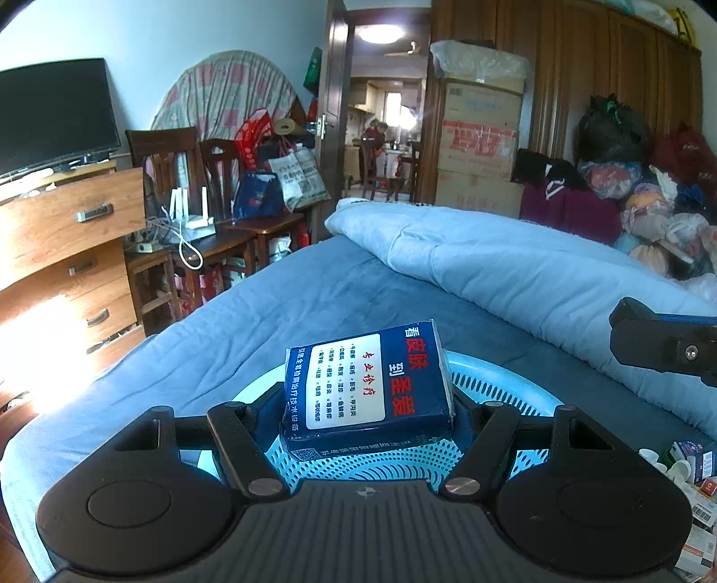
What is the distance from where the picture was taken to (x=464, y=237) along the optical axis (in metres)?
0.830

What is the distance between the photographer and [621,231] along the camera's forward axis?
1.340 m

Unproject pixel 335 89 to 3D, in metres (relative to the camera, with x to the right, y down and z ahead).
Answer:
(-0.225, -1.620, 2.114)

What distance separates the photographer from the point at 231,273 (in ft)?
5.076

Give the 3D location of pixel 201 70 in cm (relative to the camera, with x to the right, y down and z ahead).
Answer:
(-87.9, -126.3, 129.7)

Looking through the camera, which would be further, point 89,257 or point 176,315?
point 176,315

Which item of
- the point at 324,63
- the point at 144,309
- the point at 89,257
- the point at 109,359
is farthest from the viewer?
the point at 324,63

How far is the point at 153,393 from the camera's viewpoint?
401 millimetres

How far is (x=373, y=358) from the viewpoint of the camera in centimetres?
12.3

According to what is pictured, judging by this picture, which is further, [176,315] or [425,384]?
[176,315]

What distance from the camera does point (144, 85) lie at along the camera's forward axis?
1.039 meters

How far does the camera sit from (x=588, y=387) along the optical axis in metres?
0.531

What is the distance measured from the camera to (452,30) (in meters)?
1.491

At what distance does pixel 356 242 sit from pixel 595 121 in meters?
1.456

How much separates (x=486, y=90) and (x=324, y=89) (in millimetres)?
1061

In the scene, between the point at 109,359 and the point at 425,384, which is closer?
the point at 425,384

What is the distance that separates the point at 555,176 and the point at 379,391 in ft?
5.769

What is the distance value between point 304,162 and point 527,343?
1745 millimetres

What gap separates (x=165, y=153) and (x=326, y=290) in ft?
3.997

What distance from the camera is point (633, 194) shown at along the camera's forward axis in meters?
1.249

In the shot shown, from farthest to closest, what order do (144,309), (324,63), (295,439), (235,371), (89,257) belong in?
1. (324,63)
2. (144,309)
3. (89,257)
4. (235,371)
5. (295,439)

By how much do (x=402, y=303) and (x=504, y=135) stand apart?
4.215ft

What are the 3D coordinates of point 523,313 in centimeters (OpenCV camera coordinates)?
(34.2, 1.5, 67.4)
